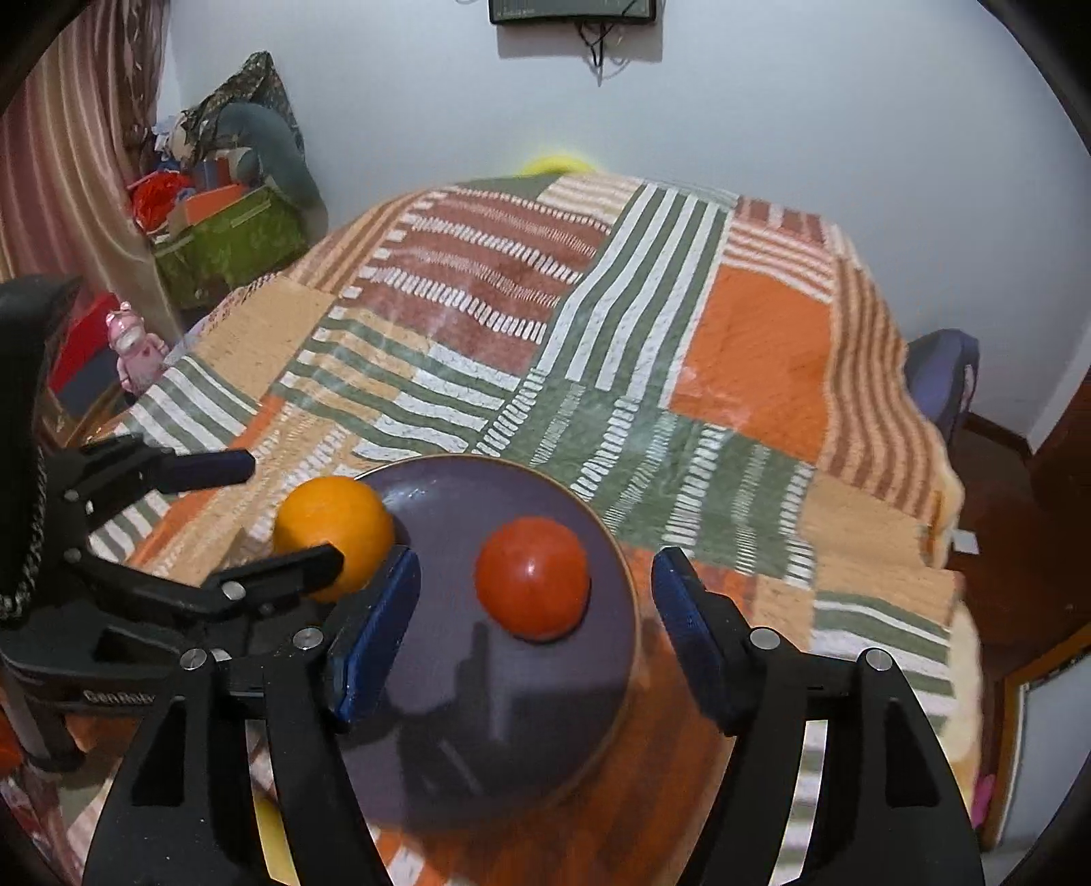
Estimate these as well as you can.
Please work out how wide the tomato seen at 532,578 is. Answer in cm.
4.5
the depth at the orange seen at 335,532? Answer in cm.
16.9
